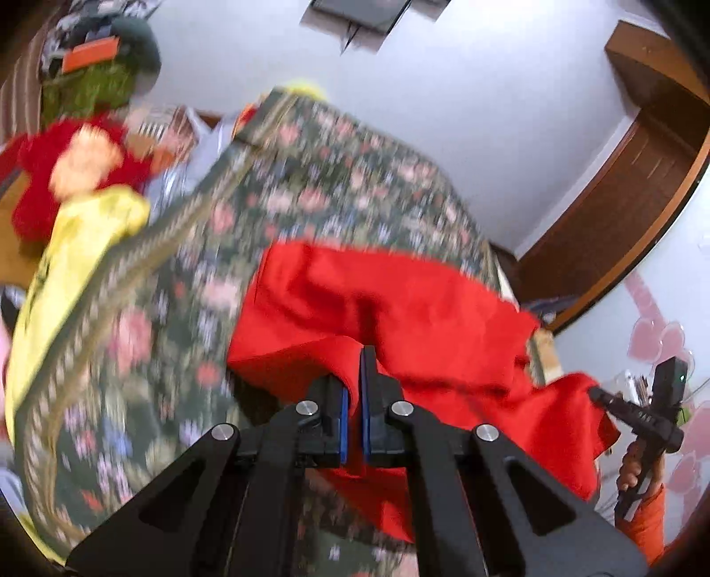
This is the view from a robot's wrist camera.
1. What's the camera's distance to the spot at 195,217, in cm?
36.4 centimetres
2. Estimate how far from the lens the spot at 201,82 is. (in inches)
36.9 inches
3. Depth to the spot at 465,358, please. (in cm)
32.9 centimetres
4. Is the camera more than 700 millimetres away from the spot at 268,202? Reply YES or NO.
NO
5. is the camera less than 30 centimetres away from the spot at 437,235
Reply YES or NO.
NO
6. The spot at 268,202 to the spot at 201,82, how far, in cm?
118.4 centimetres
